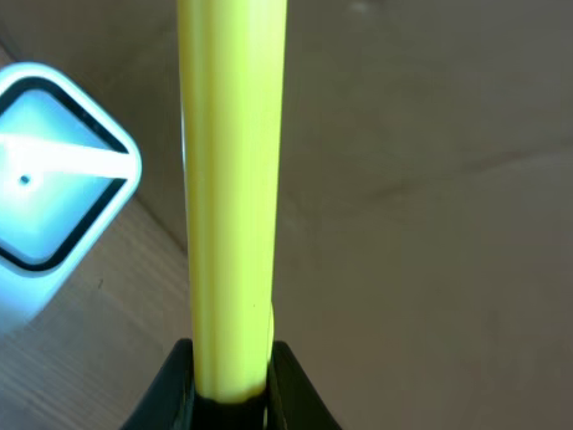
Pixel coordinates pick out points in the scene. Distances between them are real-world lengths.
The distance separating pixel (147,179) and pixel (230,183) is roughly 0.272 m.
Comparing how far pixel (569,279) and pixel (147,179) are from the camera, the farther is pixel (147,179).
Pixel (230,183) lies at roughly 0.062 m from the camera.
